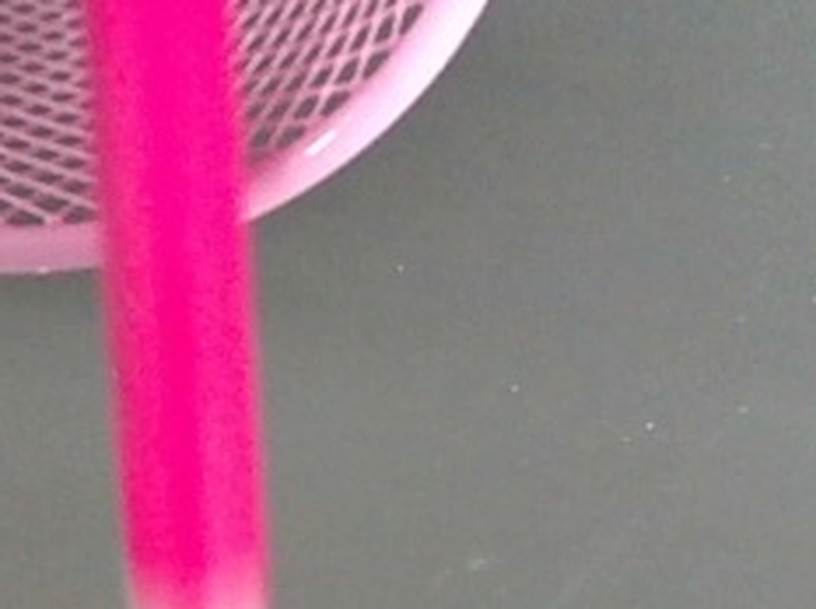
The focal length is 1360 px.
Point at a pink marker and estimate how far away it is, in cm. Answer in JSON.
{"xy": [166, 236], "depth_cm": 11.7}
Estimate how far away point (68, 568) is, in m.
0.369
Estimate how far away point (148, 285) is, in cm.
11.9
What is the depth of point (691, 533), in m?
0.432
